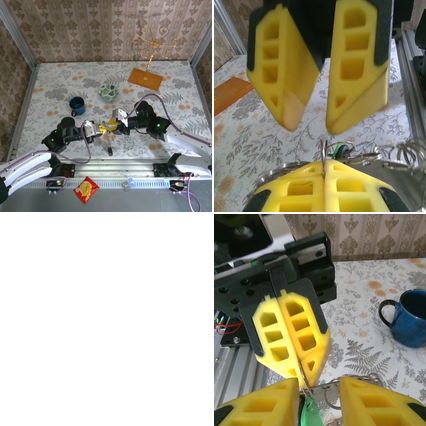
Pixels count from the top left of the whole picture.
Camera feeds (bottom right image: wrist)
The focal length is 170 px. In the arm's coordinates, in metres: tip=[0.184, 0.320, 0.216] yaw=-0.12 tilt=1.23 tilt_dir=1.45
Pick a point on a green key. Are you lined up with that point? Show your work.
Green key: at (308, 414)
Spot straight below the gripper: (319, 403)
Offset right in the picture ≈ -0.006 m
Offset up in the picture ≈ -0.005 m
Picture right, in the arm's axes = (cos(yaw), sin(yaw)) = (cos(-0.12), sin(-0.12)) = (0.993, -0.120)
Picture up, in the arm's axes = (-sin(yaw), cos(yaw)) = (0.120, 0.993)
Move = offset right × picture right + offset up × picture up = -0.006 × (0.993, -0.120) + (-0.005) × (0.120, 0.993) = (-0.007, -0.004) m
New position = tip + move = (0.184, 0.320) + (-0.007, -0.004) = (0.177, 0.316) m
Distance to move = √((-0.007)² + (-0.004)²) = 0.008 m
Lined up (within 0.02 m)? 0.008 < 0.02, so yes
